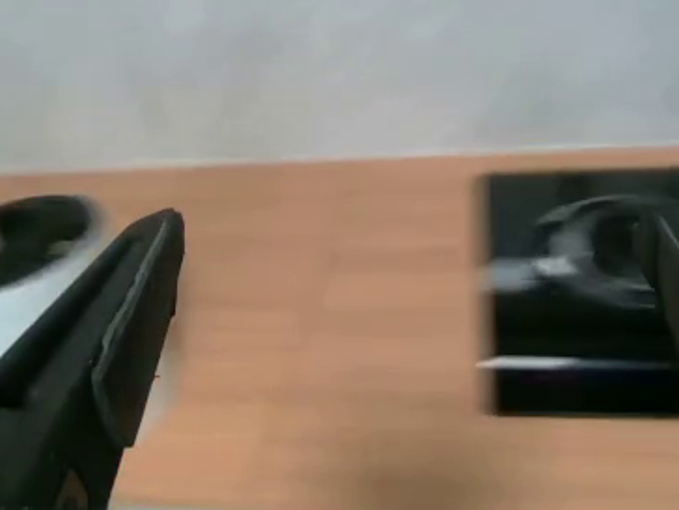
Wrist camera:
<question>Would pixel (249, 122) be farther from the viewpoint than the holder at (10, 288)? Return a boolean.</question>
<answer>True</answer>
